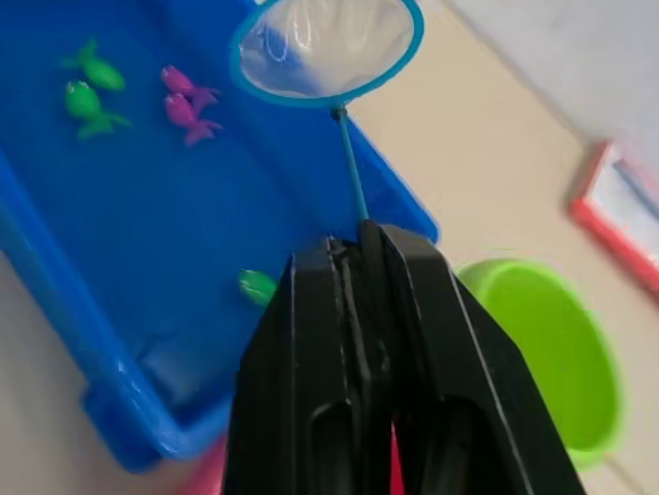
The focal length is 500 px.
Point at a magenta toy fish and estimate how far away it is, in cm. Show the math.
Location: (182, 113)
Edges: (166, 105), (207, 138)
Size in pixels = sqrt((207 - 166)^2 + (138 - 105)^2) = 53 px
Real size ≈ 3.2 cm
Distance from the camera = focal length * real size / size in pixels = 500 * 3.2 / 53 = 30.2 cm
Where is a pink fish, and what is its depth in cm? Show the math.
Location: (176, 81)
Edges: (162, 77), (210, 104)
Size in pixels = sqrt((210 - 162)^2 + (104 - 77)^2) = 55 px
Real size ≈ 3.4 cm
Distance from the camera = focal length * real size / size in pixels = 500 * 3.4 / 55 = 30.9 cm
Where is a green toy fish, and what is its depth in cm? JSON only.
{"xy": [258, 286], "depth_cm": 27.7}
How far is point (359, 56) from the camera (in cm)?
19.1
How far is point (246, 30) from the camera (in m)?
0.212
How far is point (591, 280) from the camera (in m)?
0.515
